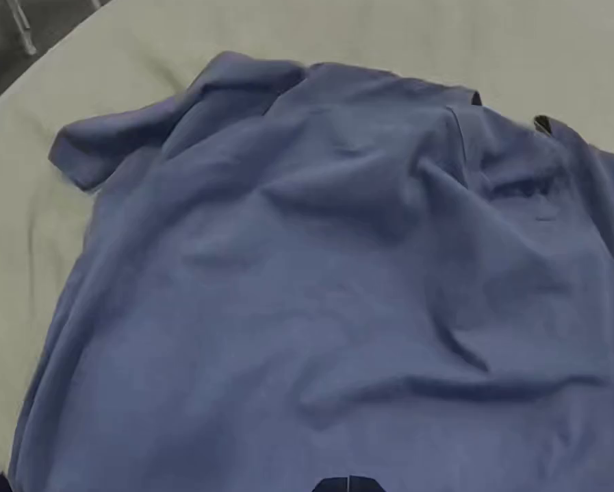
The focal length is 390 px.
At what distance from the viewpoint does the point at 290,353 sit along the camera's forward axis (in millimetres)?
194

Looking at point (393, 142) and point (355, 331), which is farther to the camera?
point (393, 142)

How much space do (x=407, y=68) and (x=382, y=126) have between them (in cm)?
11.0

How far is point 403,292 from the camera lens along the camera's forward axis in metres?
0.213

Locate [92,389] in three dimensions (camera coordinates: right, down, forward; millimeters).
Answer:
(-116, 71, 178)

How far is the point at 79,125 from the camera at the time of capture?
243 millimetres

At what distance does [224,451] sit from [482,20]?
470mm

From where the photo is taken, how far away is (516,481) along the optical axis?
0.535 ft

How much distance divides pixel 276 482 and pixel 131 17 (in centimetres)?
45.5

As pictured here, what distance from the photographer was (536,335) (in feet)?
0.655

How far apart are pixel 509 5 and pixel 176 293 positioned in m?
0.502

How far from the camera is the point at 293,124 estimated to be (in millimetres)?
246

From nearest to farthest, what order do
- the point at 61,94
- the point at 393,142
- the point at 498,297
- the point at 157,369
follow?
the point at 157,369 < the point at 498,297 < the point at 393,142 < the point at 61,94

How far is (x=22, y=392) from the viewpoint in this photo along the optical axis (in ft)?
0.606

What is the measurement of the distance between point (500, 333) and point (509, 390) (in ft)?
0.111

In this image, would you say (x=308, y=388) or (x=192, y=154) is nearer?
(x=308, y=388)

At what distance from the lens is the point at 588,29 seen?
0.402m

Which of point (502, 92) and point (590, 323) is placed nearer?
point (590, 323)

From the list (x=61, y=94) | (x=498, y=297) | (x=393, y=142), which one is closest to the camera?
(x=498, y=297)

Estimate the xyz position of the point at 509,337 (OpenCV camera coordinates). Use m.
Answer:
(0.117, 0.050, 0.199)

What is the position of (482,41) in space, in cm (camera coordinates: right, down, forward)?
(17.3, -22.0, 34.6)

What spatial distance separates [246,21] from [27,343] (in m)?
0.329

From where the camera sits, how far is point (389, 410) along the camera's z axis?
18.4cm
